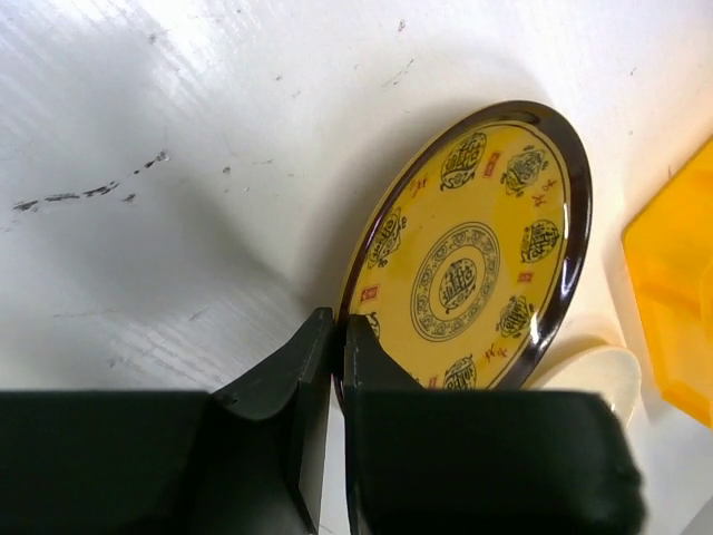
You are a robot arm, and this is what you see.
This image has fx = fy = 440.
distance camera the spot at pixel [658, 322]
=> 0.279 metres.
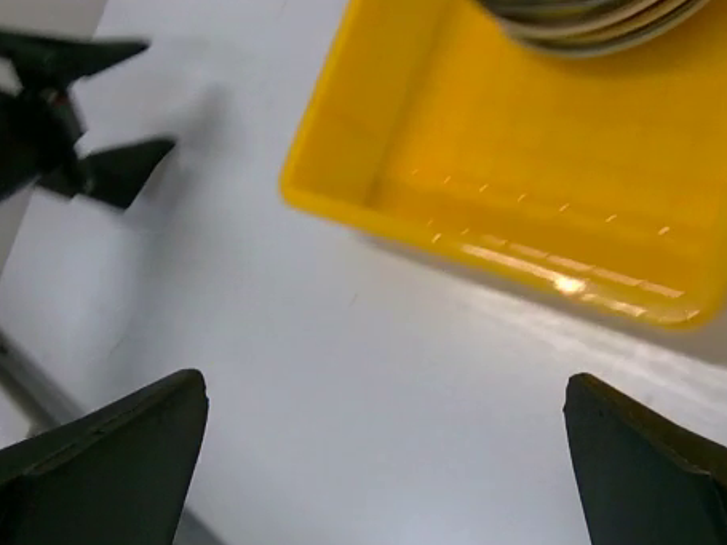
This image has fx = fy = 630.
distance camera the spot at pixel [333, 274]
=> 0.411 metres.
